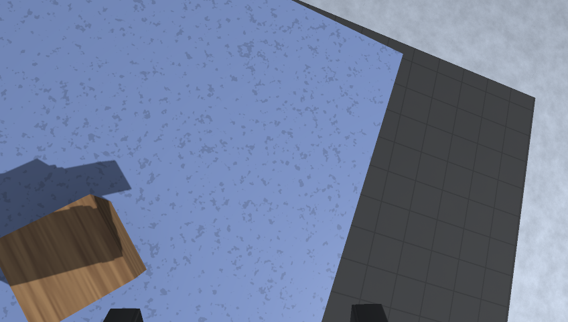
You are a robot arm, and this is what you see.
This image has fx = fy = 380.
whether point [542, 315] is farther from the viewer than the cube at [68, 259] Yep.
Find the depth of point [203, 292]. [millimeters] 231
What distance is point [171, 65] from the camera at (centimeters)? 25.2
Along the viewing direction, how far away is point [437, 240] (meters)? 0.273
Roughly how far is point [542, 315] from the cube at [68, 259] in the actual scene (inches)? 61.3
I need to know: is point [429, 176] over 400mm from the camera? Nope.
